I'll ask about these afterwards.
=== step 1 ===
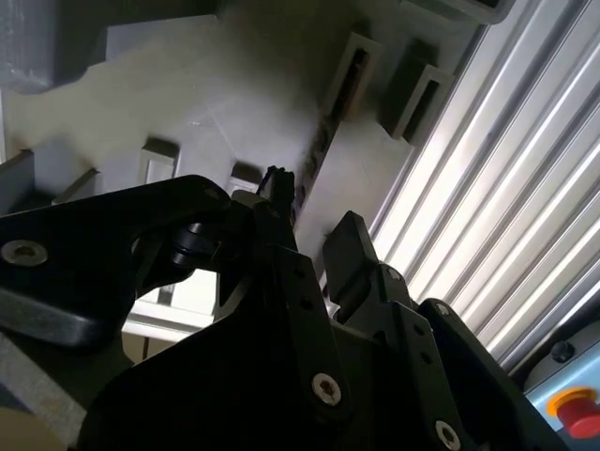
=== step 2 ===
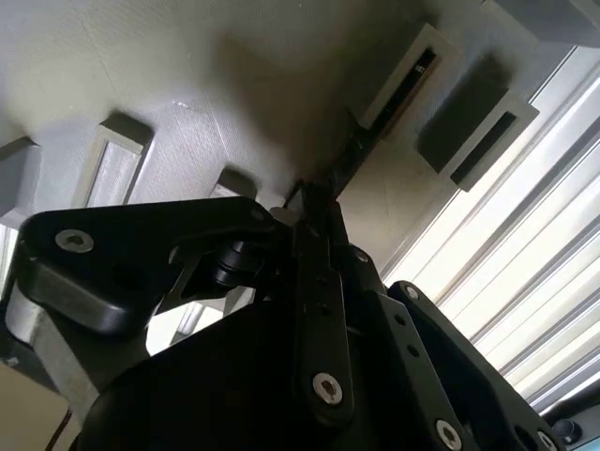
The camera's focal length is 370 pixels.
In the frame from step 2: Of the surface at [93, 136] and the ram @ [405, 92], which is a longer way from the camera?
the surface at [93, 136]
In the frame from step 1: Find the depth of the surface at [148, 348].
29.3 cm
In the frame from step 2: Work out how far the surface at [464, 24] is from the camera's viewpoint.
12.9 cm
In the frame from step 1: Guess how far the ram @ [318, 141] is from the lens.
19.5 cm
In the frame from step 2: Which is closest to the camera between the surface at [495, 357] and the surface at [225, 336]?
the surface at [225, 336]
